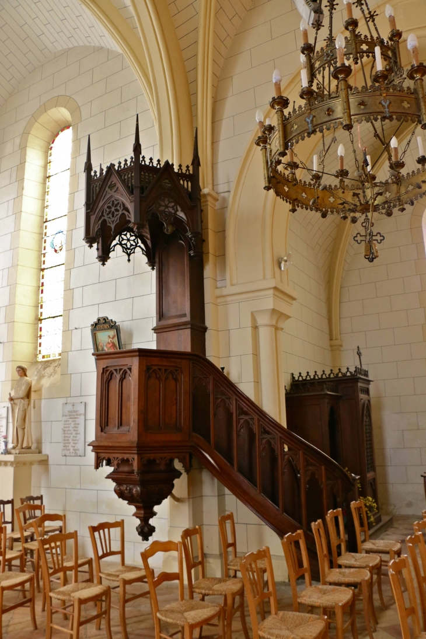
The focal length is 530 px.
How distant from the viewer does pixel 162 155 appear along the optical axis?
669 cm

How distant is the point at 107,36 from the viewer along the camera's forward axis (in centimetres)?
783

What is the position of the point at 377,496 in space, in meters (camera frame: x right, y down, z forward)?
(2.58, 2.77, 8.28)

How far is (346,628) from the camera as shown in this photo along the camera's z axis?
150 inches

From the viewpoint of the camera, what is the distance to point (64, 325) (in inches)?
293

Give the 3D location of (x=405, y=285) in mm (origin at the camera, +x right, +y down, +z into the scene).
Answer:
(3492, -625, 9602)

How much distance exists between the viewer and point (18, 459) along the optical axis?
7008 millimetres

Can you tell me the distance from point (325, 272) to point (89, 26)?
223 inches

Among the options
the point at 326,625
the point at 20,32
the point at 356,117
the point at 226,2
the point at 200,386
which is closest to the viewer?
the point at 326,625

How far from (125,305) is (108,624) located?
3862 millimetres

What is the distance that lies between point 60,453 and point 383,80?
5.88m

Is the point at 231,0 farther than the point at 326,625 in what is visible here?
Yes

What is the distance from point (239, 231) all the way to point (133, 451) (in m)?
2.91

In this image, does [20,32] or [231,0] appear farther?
[20,32]

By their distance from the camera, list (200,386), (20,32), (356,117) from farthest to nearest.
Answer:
(20,32) > (200,386) > (356,117)

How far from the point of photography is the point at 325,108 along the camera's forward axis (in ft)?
12.2

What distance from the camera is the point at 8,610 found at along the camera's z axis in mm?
4055

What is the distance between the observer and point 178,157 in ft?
21.5

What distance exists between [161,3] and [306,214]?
3.74 m

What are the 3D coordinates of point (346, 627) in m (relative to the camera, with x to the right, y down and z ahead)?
(0.90, 2.07, 3.56)

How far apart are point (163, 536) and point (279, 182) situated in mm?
4067

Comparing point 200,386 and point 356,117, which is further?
point 200,386

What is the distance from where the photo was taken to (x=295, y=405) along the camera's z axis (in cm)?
749
